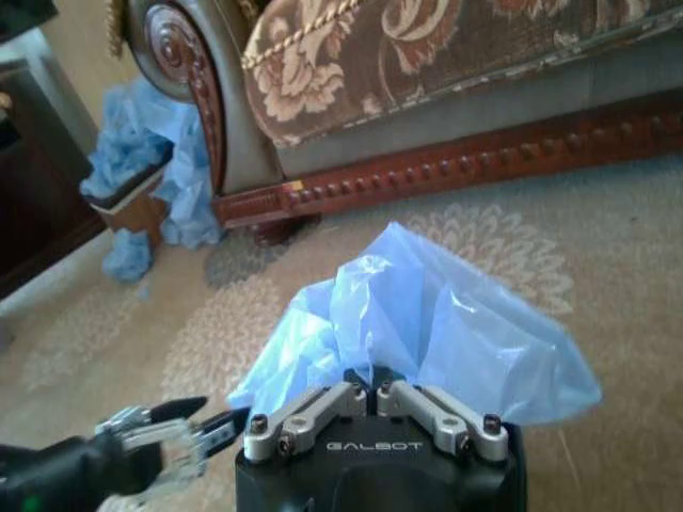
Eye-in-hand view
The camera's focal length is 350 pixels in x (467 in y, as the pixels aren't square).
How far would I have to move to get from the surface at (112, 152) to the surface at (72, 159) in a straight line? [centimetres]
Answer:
around 77.2 cm
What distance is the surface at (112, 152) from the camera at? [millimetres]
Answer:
around 1354 mm
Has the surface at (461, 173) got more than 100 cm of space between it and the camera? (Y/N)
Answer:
N
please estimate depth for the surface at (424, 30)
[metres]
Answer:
around 0.567 m
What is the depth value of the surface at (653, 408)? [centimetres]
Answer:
around 45.2 cm
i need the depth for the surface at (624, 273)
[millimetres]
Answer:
around 585 mm
